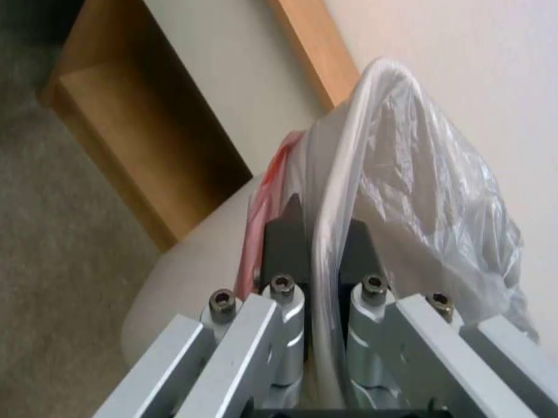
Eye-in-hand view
Operator: How far does the camera sit from the point at <544, 36>? A rough figure will do.
Robot: approx. 59 cm
Operator: Depth to the point at <439, 223>, please. A rough figure will do.
Robot: approx. 15 cm
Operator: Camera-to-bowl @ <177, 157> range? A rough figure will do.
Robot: not found
Operator: Looking at this photo, what's the depth of the garbage bag @ <429, 196>? A rough figure will do.
Robot: approx. 15 cm
